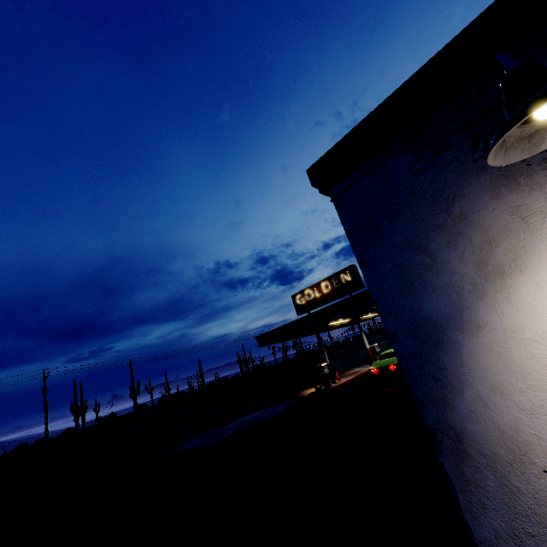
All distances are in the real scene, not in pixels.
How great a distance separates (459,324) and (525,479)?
85 centimetres

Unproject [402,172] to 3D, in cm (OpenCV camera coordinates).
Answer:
(92, -72, 195)

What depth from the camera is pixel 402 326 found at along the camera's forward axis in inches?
76.1

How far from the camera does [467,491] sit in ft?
5.43

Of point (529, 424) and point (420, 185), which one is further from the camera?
point (420, 185)

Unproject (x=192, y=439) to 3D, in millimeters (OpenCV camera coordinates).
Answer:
(-4640, 9549, 15711)

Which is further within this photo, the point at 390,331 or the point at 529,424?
the point at 390,331

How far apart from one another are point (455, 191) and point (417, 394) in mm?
1353

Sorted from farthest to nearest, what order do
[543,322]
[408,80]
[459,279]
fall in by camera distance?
1. [408,80]
2. [459,279]
3. [543,322]

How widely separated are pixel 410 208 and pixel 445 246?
349 mm

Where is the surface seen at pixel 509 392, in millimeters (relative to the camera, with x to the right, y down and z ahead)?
(1316, 664, 1523)

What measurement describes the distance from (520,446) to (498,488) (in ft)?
0.95

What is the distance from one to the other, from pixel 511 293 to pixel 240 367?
2896 inches

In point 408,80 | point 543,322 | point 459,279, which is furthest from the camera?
point 408,80

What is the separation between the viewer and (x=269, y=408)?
18406 mm

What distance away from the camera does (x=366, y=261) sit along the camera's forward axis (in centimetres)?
213

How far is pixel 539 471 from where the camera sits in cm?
144

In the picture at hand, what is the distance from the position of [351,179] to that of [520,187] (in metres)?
1.07

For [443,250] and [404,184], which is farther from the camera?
[404,184]

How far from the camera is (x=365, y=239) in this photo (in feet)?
7.02

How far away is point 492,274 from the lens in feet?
5.19

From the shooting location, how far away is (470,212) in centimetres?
166

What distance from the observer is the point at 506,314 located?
1.54 m
